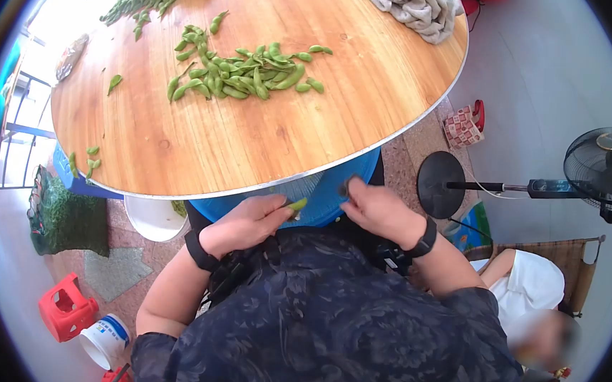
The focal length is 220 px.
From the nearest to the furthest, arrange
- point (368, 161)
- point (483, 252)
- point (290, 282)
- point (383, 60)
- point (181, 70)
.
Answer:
1. point (290, 282)
2. point (181, 70)
3. point (383, 60)
4. point (368, 161)
5. point (483, 252)

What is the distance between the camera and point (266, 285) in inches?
8.52

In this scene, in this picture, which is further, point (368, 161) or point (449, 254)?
point (368, 161)

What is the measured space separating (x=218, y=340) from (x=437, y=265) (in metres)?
0.306

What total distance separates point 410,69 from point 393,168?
0.823 meters

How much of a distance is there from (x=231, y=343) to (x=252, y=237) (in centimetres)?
14.3

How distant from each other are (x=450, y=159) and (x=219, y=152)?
1.291 meters

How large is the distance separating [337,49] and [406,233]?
11.27 inches

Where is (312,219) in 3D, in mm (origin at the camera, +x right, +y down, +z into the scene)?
(13, 60, 464)

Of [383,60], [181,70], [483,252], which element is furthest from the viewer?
[483,252]

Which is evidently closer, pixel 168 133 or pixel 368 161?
pixel 168 133

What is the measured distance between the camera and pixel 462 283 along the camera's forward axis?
0.249 m

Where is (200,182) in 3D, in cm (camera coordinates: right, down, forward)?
(-13.4, -1.1, 25.3)

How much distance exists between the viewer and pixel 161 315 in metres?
0.225

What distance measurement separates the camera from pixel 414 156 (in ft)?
3.495

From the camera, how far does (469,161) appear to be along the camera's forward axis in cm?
109.4

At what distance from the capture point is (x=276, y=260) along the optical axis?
29.7 cm

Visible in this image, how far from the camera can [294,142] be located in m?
0.264

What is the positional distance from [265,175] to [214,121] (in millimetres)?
99

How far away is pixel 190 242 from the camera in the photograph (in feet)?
0.861

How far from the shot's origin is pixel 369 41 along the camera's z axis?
0.267 meters

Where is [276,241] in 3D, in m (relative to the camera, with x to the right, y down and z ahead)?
(-0.046, 0.079, 0.332)

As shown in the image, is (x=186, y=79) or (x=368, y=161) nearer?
(x=186, y=79)
